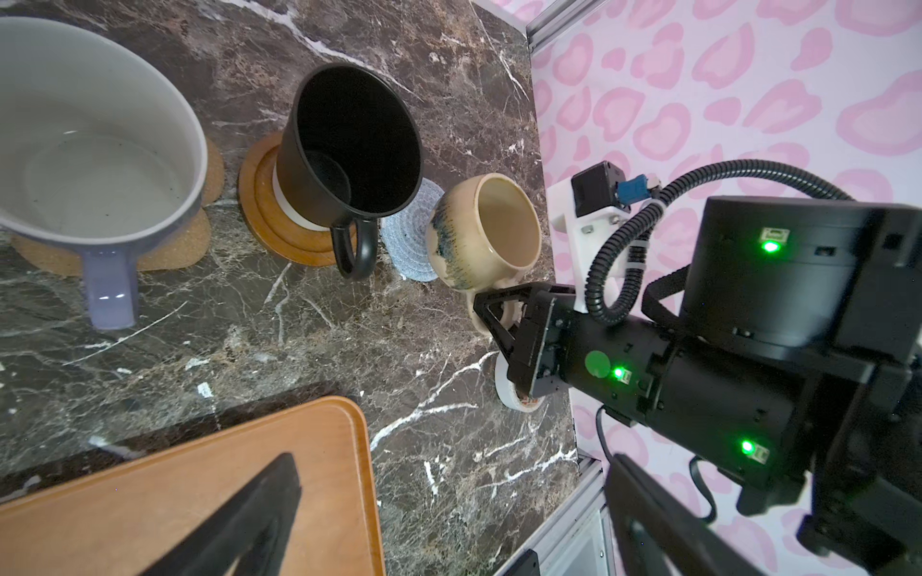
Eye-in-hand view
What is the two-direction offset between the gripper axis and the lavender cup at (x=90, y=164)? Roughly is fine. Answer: 0.21 m left, 0.06 m up.
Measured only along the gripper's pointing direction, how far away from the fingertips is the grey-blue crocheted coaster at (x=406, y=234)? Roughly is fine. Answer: 0.27 m.
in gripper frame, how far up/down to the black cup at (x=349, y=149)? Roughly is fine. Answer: 0.06 m up.
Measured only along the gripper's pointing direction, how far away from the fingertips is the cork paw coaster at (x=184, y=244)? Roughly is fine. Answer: 0.15 m.
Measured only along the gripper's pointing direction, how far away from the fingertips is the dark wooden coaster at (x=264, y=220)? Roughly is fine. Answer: 0.19 m.
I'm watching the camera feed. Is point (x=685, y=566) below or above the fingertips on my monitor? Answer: Below.
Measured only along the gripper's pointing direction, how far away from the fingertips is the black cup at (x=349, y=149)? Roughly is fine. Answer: 0.23 m.
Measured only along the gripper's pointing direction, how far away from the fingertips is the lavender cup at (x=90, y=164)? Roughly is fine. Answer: 0.15 m.
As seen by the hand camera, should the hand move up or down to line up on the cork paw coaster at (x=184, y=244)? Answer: Up.
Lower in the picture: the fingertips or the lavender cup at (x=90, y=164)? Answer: The fingertips.
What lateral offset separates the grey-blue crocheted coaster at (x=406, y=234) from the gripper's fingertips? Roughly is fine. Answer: 0.04 m left.
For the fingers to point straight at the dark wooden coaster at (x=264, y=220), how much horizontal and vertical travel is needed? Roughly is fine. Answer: 0.14 m left, 0.02 m up.
